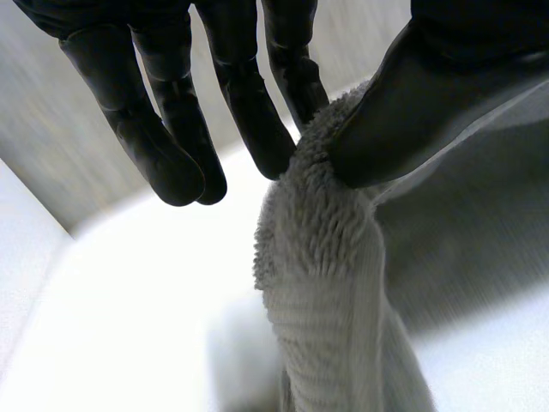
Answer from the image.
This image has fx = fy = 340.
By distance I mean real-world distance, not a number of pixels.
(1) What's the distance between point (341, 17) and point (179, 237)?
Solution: The vector from point (341, 17) to point (179, 237) has a length of 21.1 inches.
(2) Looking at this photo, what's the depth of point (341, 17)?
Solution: The range from the camera to point (341, 17) is 26.4 inches.
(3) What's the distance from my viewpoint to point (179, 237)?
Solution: The distance between the lens and point (179, 237) is 19.9 inches.
